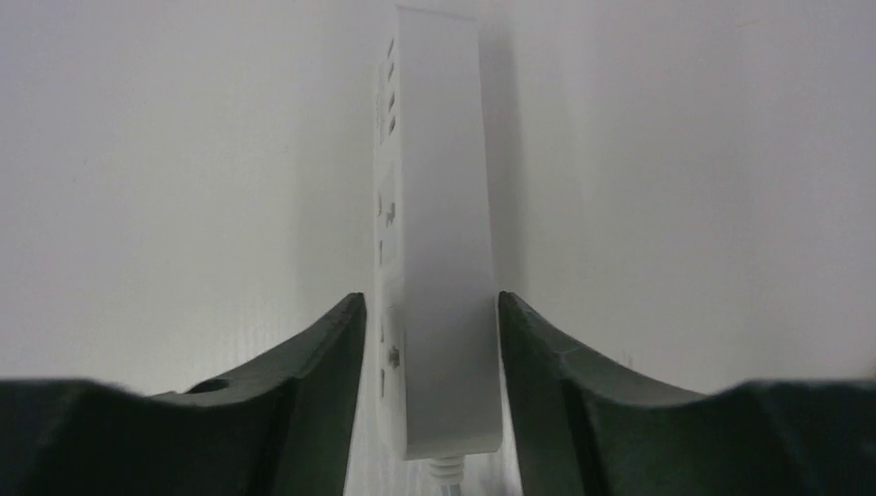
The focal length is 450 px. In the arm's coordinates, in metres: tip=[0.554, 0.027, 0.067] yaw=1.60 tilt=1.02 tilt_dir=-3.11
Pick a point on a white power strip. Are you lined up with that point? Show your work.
White power strip: at (439, 415)
Spot straight below the gripper: (431, 299)
Error right in the picture ≈ 0.002 m
Error up in the picture ≈ -0.034 m
Picture right, in the arm's axes = (cos(yaw), sin(yaw)) = (cos(1.60), sin(1.60)) = (-0.029, 1.000)
Picture up, in the arm's axes = (-sin(yaw), cos(yaw)) = (-1.000, -0.029)
Move = error right × picture right + error up × picture up = 0.002 × (-0.029, 1.000) + (-0.034) × (-1.000, -0.029) = (0.034, 0.003) m
New position = tip + move = (0.554, 0.027) + (0.034, 0.003) = (0.588, 0.030) m
Length of the move = √(0.034² + 0.003²) = 0.034 m
Lined up (within 0.02 m)? 0.034 ≥ 0.02, so no
